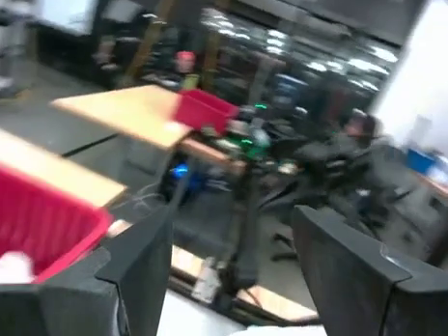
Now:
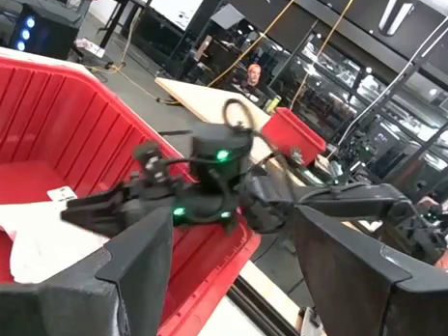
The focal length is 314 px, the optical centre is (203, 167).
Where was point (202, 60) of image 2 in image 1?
[112, 60]
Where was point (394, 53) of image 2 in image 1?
[284, 5]
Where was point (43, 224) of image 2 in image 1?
out of view
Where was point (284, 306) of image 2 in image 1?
[188, 263]
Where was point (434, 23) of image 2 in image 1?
out of view
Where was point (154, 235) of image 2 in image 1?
on the gripper
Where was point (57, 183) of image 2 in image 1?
out of view
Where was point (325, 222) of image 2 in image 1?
on the gripper
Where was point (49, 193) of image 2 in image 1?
out of view
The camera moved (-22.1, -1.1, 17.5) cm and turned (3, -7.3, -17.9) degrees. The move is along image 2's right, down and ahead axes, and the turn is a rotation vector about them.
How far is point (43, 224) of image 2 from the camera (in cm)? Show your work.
In image 1: out of view, so can't triangulate
Depth ≈ 48.5 cm
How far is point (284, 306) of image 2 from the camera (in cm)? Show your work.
In image 1: (188, 263)
Lens distortion: small
Corrected for the turn = (188, 263) rotated by (-3, 7.3, 17.9) degrees = (196, 277)
Parallax in x = 196 - 284 = -88 px
Pixels from centre = 196 - 203 = -7 px
Depth = (focal length × move right - pixels from centre × move ahead) / parallax = (314 × (-22.1) - (-7) × 17.5) / (-88) = (-6939.4 - (-122.5)) / (-88) = -6816.9 / (-88) = 77.5 cm
